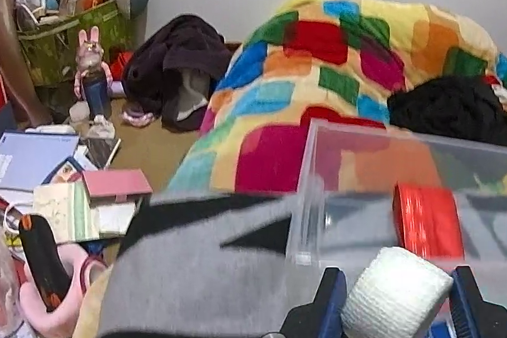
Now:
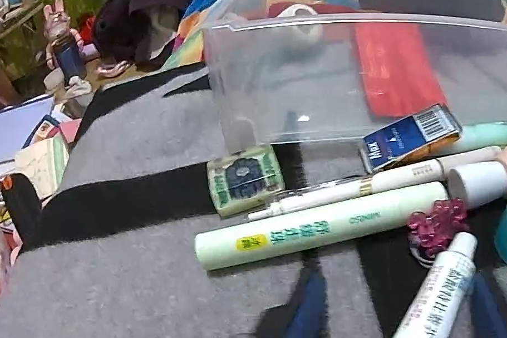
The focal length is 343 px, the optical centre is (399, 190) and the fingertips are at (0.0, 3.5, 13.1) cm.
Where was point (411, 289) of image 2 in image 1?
out of view
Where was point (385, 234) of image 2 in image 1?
out of view
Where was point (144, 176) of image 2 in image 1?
[213, 337]
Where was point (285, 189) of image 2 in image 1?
out of view
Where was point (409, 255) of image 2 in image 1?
out of view
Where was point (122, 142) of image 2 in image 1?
[181, 290]
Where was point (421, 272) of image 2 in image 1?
out of view
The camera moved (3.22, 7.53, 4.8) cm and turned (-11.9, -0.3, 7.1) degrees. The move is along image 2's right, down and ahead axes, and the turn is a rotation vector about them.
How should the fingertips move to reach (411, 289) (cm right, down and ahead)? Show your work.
In image 1: out of view, so can't triangulate
Estimated depth ≈ 12.9 cm
Right of the camera = (x − centre x) × depth / focal length = (411 − 399) × 12.9 / 343 = 0.5 cm
Down from the camera = (y − centre y) × depth / focal length = (289 − 190) × 12.9 / 343 = 3.7 cm
From the fingertips = (right, down, depth) − fingertips = (0.5, 3.7, 12.9) − (0.0, 3.5, 13.1) = (0.5, 0.2, -0.2) cm
Would the fingertips close on that exact spot? yes
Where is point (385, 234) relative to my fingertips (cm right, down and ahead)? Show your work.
In image 1: out of view, so can't triangulate
Estimated depth ≈ 14.7 cm
Right of the camera = (x − centre x) × depth / focal length = (385 − 399) × 14.7 / 343 = -0.6 cm
Down from the camera = (y − centre y) × depth / focal length = (234 − 190) × 14.7 / 343 = 1.9 cm
From the fingertips = (right, down, depth) − fingertips = (-0.6, 1.9, 14.7) − (0.0, 3.5, 13.1) = (-0.6, -1.6, 1.6) cm
Would the fingertips close on that exact spot? no
